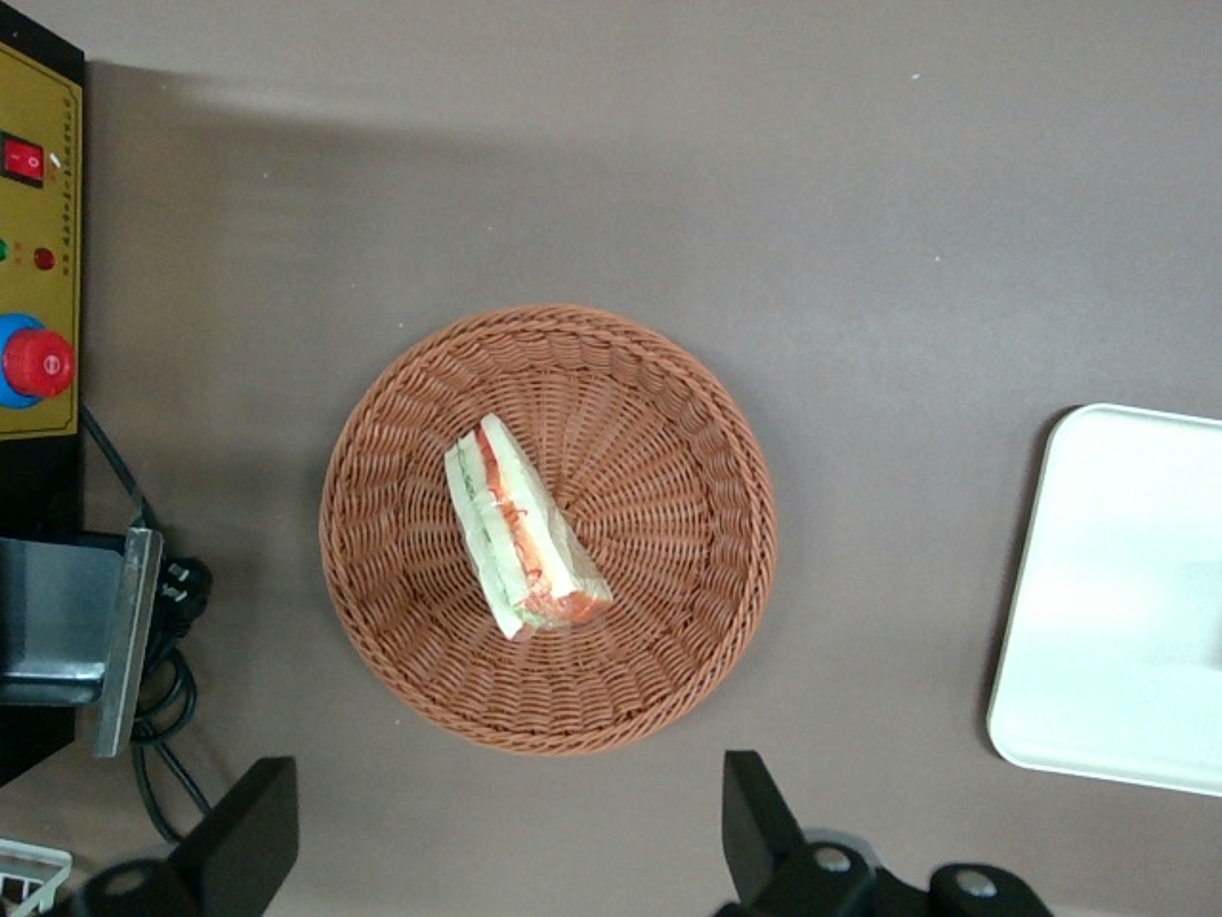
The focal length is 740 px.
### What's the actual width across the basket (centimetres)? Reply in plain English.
The basket measures 28.9 cm across.

